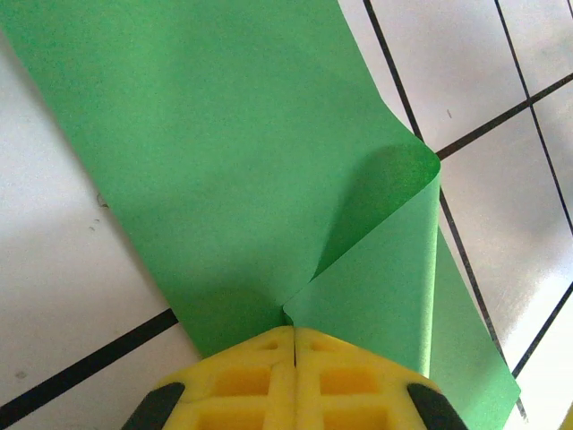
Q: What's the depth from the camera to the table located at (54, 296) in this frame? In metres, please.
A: It's 0.070 metres away.
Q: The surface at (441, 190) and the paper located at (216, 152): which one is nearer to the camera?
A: That would be the paper located at (216, 152).
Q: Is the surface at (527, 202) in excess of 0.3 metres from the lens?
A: No
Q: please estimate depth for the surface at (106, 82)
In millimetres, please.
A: Looks like 80 millimetres.
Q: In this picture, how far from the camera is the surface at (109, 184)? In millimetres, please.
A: About 78 millimetres from the camera.
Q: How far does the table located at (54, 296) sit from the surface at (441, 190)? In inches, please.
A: 5.2 inches or so.
